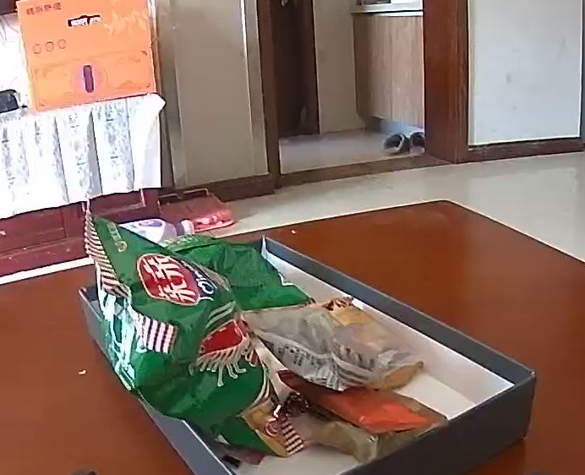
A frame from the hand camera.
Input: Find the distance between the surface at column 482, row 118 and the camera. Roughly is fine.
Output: 4.3 meters
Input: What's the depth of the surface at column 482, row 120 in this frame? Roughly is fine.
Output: 4.3 meters
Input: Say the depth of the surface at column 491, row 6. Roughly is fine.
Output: 4.2 meters
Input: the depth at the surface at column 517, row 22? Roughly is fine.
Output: 4.2 meters
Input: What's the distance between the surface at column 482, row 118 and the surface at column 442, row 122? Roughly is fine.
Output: 0.3 meters
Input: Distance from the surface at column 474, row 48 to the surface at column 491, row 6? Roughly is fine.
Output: 0.4 meters
